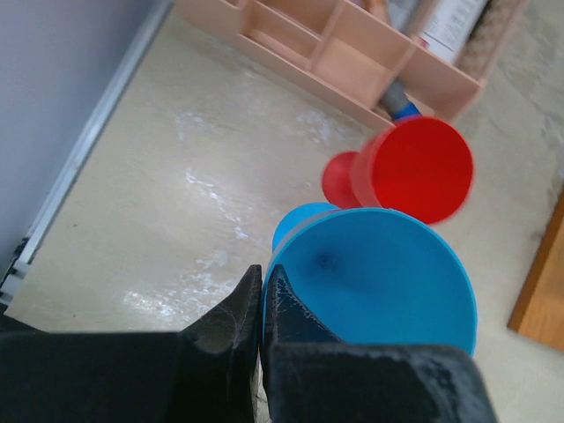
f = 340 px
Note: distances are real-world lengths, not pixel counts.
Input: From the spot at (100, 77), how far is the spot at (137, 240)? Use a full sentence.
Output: The distance of the spot at (100, 77) from the spot at (137, 240) is about 190 mm.
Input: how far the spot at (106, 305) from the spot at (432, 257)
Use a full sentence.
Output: Measured point to point, the spot at (106, 305) and the spot at (432, 257) are 371 mm apart.
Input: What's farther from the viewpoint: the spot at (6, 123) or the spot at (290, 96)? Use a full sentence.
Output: Of the two, the spot at (6, 123) and the spot at (290, 96), the farther is the spot at (290, 96).
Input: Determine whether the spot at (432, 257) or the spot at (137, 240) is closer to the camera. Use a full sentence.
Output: Measured from the camera, the closer of the spot at (432, 257) and the spot at (137, 240) is the spot at (432, 257).
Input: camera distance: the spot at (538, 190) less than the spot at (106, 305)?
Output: no
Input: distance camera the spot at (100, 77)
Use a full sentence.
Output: The spot at (100, 77) lies at roughly 386 mm from the camera.
